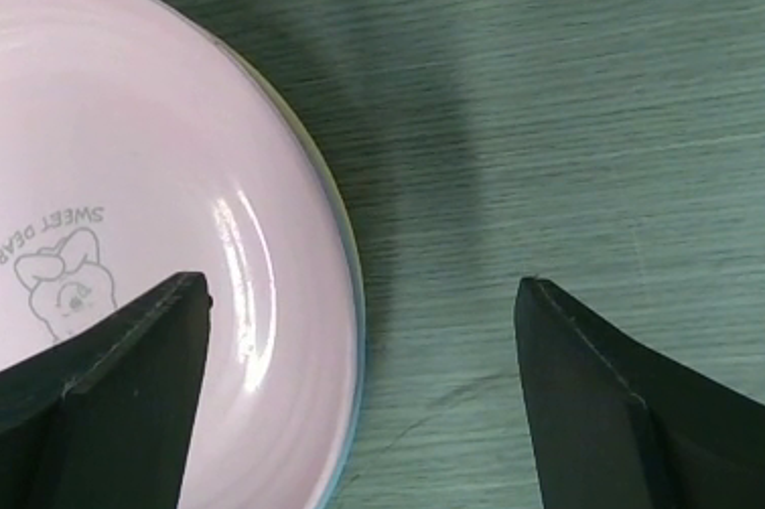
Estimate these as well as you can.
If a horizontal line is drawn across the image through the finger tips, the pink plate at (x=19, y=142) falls above it.
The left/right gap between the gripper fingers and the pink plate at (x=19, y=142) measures 4.1 in left.
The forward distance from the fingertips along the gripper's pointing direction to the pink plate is 3.3 in.
